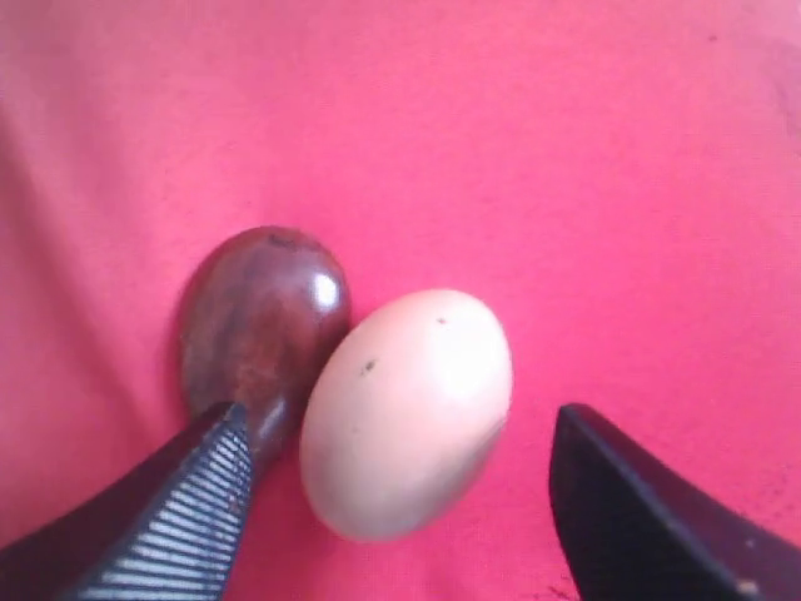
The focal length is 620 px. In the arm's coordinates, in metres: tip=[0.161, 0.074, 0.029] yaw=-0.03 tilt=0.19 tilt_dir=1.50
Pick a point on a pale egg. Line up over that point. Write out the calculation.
Pale egg: pixel (407, 406)
Spot straight below the gripper: (406, 449)
Gap right in the image: about 0.000 m
Gap up in the image: about 0.008 m
Image right, in the arm's axes = (cos(yaw), sin(yaw)) = (cos(-0.03), sin(-0.03)) = (1.000, -0.030)
Image up, in the arm's axes = (-sin(yaw), cos(yaw)) = (0.030, 1.000)
Move = gap right * image right + gap up * image up = 0.000 * (1.000, -0.030) + 0.008 * (0.030, 1.000) = (0.000, 0.008) m
Goal = tip + move = (0.161, 0.074) + (0.000, 0.008) = (0.161, 0.082) m
Distance to move = sqrt(0.000^2 + 0.008^2) = 0.008 m
Already lined up (within 0.02 m)? 0.008 < 0.02, so yes
